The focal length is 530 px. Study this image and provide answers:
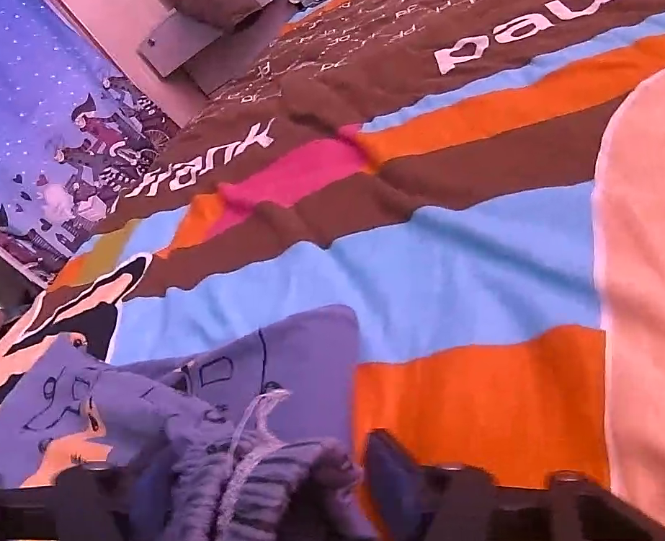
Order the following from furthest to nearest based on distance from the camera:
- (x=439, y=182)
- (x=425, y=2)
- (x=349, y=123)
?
(x=425, y=2), (x=349, y=123), (x=439, y=182)

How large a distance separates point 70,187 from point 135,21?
71.8 centimetres

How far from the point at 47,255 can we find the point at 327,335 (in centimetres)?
94.3

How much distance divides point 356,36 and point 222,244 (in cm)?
43.8

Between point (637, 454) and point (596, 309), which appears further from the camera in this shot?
point (596, 309)

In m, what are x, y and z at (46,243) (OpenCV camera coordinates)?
(-0.557, -0.062, 0.954)

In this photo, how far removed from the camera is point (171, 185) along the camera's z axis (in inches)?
22.40

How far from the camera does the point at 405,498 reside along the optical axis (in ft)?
0.317

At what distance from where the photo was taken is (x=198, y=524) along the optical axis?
10.0 cm

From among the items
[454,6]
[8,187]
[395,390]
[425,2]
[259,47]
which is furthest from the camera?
[259,47]

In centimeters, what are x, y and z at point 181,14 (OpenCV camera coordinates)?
(-38.8, -70.1, 130.8)

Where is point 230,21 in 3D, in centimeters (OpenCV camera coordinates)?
(-24.2, -63.3, 124.4)

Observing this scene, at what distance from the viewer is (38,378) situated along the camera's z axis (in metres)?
0.258

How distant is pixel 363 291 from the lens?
22.8 centimetres

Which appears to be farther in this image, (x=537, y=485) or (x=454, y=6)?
(x=454, y=6)

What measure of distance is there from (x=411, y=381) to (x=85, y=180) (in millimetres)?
1063

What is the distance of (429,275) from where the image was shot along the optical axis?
0.212 meters

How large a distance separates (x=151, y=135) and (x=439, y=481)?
130.8 centimetres

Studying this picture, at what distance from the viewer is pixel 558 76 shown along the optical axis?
28.1cm

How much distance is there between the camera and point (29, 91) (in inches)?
39.48

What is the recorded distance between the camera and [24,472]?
19.7cm

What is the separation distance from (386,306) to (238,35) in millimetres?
1339

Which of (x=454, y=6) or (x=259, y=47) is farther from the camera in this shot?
(x=259, y=47)
